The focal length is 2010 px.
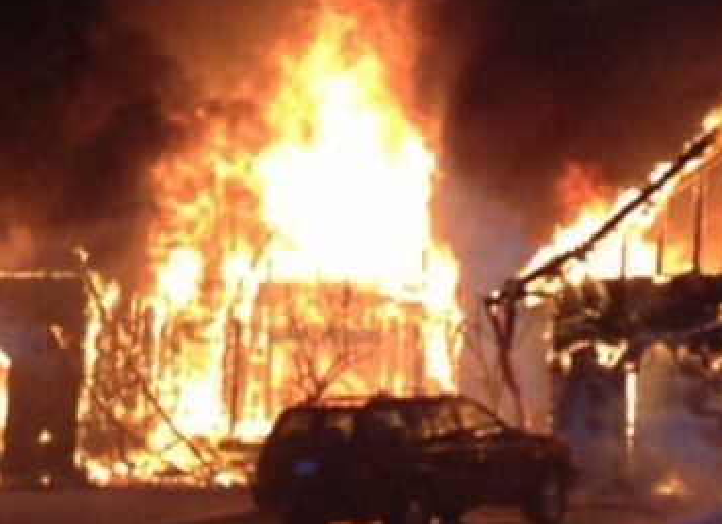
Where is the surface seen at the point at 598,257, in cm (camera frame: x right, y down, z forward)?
(364, -6, 3087)

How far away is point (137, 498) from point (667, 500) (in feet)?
25.6

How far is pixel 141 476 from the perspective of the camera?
109 feet

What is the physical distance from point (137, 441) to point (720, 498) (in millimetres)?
10184

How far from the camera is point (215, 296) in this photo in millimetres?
36600

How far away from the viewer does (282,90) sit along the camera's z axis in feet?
132

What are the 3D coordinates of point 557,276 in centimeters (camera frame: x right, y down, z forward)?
(307, 22, 3135)

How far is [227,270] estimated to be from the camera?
37172 mm

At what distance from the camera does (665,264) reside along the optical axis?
3024 centimetres

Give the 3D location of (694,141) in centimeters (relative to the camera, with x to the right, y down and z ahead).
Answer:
(486, -175, 2934)

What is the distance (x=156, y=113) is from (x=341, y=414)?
17103 mm

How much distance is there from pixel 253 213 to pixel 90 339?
558cm

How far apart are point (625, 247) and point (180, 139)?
11.0 meters

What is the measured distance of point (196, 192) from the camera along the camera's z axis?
37739mm

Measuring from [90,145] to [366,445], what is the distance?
59.9 ft

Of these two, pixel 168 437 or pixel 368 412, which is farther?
pixel 168 437

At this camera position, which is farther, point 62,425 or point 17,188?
point 17,188

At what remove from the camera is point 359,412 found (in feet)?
74.7

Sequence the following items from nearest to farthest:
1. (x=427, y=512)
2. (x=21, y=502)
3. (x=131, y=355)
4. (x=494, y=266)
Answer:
(x=427, y=512), (x=21, y=502), (x=131, y=355), (x=494, y=266)

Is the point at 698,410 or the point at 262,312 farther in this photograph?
the point at 262,312

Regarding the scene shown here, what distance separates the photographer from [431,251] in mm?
39697

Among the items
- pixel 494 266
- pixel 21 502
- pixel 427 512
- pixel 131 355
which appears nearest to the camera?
pixel 427 512

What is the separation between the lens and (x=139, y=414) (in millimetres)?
33904
